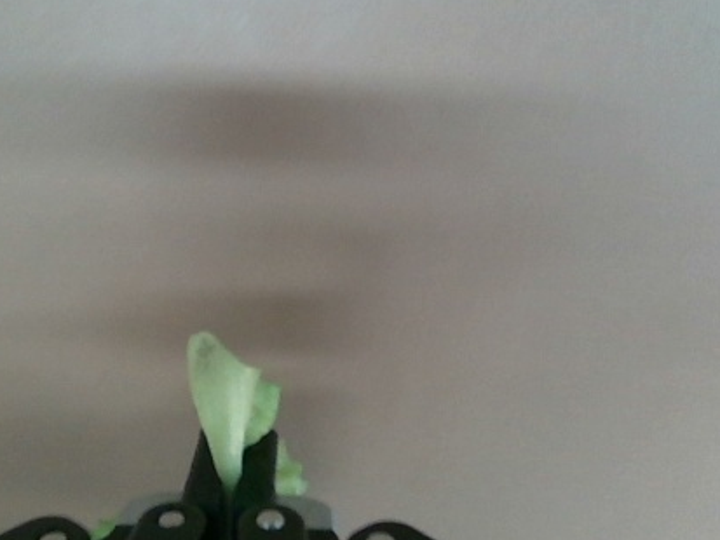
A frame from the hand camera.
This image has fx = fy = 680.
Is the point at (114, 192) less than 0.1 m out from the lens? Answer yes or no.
No

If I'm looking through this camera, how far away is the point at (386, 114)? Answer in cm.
27.3 cm

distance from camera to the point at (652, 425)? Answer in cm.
34.7 cm

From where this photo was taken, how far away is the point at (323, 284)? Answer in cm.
29.4 cm

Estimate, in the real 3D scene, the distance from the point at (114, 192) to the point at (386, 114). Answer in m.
0.115 m

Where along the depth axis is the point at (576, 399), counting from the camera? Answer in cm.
33.5 cm

